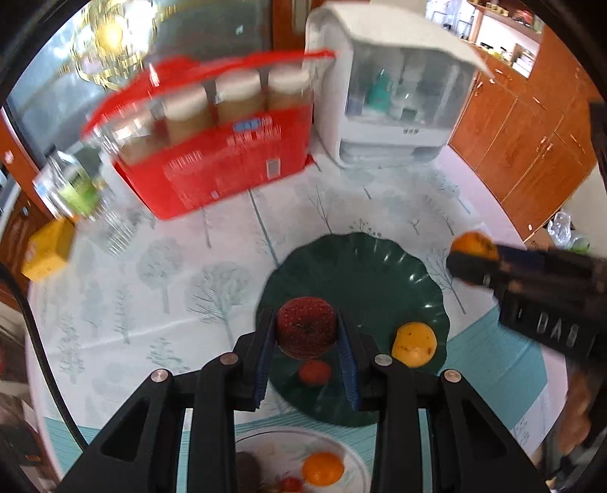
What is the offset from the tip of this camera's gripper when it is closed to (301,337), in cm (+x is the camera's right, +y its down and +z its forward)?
(0.0, 0.3, -2.7)

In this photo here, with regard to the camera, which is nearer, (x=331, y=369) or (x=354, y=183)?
(x=331, y=369)

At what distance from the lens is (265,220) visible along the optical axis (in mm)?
345

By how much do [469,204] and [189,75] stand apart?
52.0cm

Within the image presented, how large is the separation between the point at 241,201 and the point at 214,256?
10.4 centimetres

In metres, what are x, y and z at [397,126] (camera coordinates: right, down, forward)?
(0.148, -0.203, 0.300)

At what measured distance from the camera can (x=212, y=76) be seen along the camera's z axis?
0.190 m

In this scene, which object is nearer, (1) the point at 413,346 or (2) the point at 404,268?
(1) the point at 413,346

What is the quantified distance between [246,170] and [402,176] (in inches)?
11.36

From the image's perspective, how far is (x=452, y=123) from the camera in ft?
1.023

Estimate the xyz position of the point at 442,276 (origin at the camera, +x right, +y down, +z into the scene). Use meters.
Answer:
(0.213, 0.030, 0.308)

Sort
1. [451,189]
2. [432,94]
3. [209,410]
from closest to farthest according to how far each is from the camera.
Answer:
[209,410]
[432,94]
[451,189]

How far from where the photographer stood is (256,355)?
0.258ft

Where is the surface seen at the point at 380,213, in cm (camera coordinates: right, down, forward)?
(12.6, -6.9, 35.6)

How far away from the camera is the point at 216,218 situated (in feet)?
1.134

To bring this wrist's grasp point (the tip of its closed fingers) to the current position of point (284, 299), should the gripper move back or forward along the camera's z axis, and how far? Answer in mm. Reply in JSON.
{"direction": "forward", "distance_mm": 143}

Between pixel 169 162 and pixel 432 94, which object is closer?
pixel 169 162

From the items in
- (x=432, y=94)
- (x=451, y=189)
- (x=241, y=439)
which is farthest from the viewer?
(x=451, y=189)

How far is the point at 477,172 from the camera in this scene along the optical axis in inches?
56.00

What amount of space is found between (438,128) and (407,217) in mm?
179

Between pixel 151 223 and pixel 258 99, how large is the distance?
0.882 feet

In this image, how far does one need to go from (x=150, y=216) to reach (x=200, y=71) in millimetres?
267

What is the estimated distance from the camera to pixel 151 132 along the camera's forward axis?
200 mm

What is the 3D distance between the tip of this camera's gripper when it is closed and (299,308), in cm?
2.4

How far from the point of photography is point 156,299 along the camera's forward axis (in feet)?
0.923

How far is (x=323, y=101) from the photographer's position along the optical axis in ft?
1.072

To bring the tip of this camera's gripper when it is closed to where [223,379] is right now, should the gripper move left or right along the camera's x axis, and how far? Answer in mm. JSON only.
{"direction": "left", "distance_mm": 25}
